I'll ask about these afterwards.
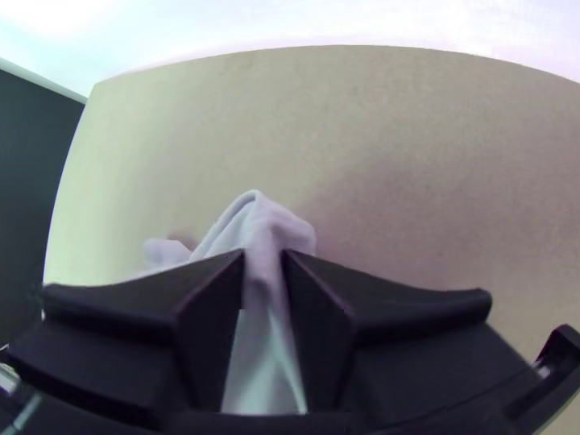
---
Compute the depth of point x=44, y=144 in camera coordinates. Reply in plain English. The range from the camera to point x=44, y=144 is 41.0 in.
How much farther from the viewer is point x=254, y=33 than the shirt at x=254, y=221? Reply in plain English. Relative to the shirt at x=254, y=221, point x=254, y=33 is further back by 3.1 in.
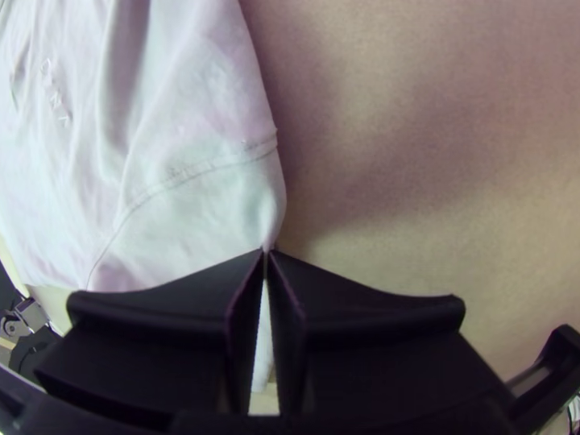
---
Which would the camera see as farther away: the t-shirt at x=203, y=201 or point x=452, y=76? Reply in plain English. From the camera's viewpoint, the farther of the t-shirt at x=203, y=201 and point x=452, y=76 is the t-shirt at x=203, y=201.
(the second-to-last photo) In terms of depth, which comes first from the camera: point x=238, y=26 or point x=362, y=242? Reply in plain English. Measured from the camera, the closer of point x=238, y=26 and point x=362, y=242 is point x=362, y=242.
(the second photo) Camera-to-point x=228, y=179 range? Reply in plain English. The distance between the camera and point x=228, y=179 comes out to 4.0 in.
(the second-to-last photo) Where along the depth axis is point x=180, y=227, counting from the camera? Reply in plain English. Measured from the camera, point x=180, y=227 is 8.4 in away.
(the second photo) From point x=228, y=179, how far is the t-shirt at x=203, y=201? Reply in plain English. The 3D distance between point x=228, y=179 and the t-shirt at x=203, y=201 comes to 0.7 in.
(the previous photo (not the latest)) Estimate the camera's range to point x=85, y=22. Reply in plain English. The distance between the lens and point x=85, y=22 is 8.8 in.
